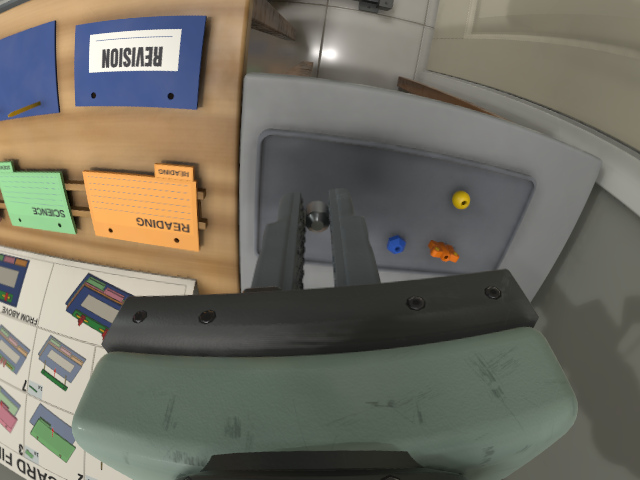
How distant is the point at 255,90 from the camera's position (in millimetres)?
209

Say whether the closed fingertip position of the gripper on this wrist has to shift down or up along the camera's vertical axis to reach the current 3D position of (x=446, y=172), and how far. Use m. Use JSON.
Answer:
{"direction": "up", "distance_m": 0.039}

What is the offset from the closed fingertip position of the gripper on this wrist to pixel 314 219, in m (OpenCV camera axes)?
(-0.001, 0.007, -0.010)

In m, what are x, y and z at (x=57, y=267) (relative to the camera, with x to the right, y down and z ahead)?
(-0.338, 0.035, 0.307)

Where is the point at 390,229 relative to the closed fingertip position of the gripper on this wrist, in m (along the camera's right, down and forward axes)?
(0.064, 0.008, 0.110)

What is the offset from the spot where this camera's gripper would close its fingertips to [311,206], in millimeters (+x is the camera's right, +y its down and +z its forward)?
(-3, 0, -4)

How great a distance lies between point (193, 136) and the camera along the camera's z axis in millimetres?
246

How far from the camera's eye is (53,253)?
31.5cm

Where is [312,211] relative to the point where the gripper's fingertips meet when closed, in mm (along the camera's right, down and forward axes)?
(-2, 3, -9)

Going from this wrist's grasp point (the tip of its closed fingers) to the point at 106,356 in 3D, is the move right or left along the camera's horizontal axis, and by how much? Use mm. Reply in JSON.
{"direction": "left", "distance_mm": 51}

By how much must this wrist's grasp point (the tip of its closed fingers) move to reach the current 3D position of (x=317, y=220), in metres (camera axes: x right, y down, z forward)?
(0.001, 0.007, -0.010)

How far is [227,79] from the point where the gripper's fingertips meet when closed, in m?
0.143

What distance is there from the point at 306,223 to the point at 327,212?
0.012m

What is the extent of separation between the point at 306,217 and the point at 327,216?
10 millimetres

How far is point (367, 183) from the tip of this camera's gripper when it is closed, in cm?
9.8

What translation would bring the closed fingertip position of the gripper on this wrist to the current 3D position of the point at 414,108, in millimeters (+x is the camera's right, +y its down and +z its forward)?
(73, -82, 54)

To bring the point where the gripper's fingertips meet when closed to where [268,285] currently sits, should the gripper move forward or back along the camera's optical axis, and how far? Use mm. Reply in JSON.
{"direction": "back", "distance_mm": 64}

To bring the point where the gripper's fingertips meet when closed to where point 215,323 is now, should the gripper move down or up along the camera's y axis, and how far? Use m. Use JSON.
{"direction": "down", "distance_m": 0.037}

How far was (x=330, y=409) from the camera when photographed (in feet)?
0.165

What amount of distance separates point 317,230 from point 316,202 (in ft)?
0.051
